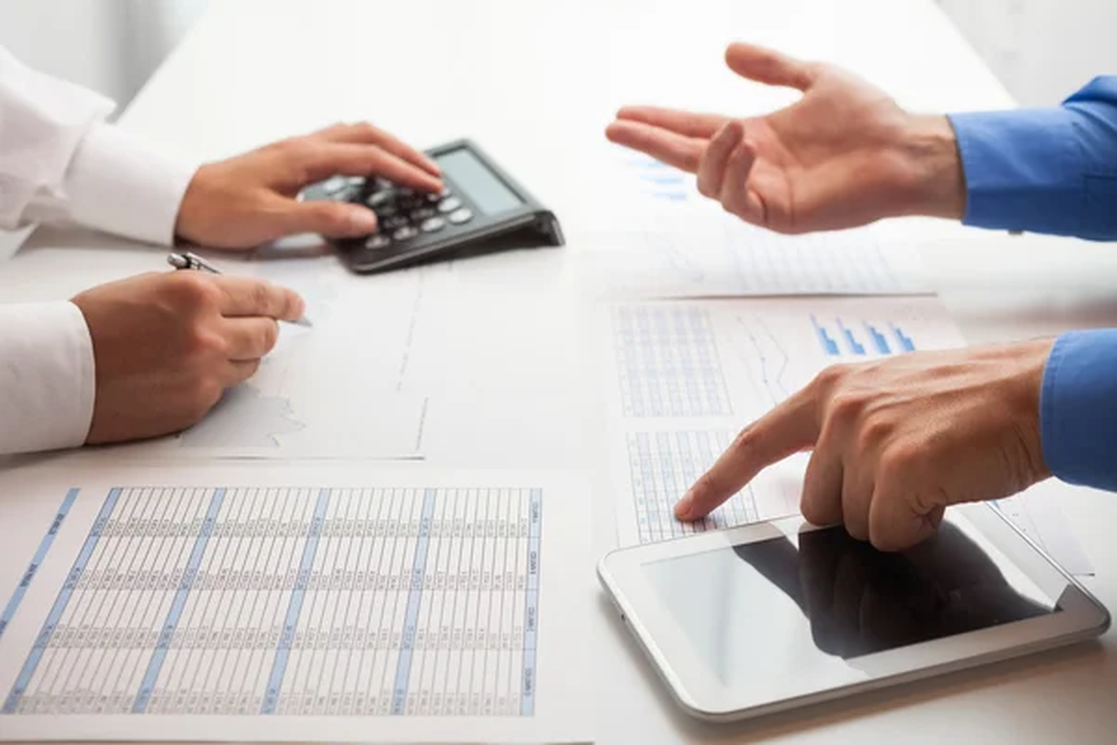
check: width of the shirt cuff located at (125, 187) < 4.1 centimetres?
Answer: no
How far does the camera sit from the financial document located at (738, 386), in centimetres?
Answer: 89.1 centimetres
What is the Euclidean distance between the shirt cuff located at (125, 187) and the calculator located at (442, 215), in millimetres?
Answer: 176 millimetres
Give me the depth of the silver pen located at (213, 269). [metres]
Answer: 0.916 metres
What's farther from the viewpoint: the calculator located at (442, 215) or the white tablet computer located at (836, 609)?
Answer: the calculator
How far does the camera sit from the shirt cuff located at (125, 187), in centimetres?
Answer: 100.1 centimetres
